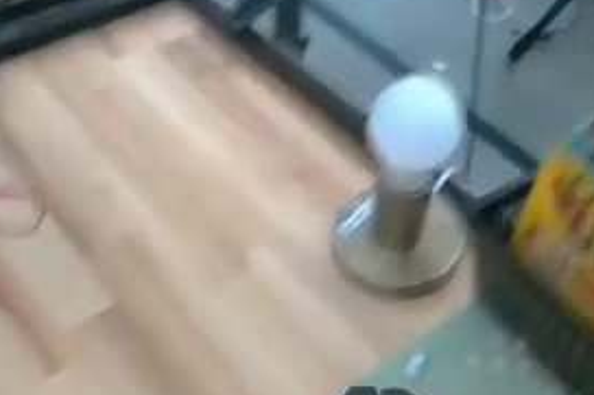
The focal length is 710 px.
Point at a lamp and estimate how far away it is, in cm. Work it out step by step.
Location: (398, 234)
Opposite edges: (382, 292), (447, 83)
Size in the image = √((447 − 382)² + (292 − 83)²) = 219 px
Real size ≈ 15.3 cm
Distance from the camera = focal length × real size / size in the image = 710 × 15.3 / 219 = 49.6 cm
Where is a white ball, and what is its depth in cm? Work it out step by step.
Location: (418, 112)
Opposite edges: (367, 123), (464, 123)
Size in the image = 464 − 367 = 97 px
Real size ≈ 5.9 cm
Distance from the camera = focal length × real size / size in the image = 710 × 5.9 / 97 = 43.2 cm
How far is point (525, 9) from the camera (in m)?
2.367
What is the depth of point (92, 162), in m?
0.586
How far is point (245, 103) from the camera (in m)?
0.644
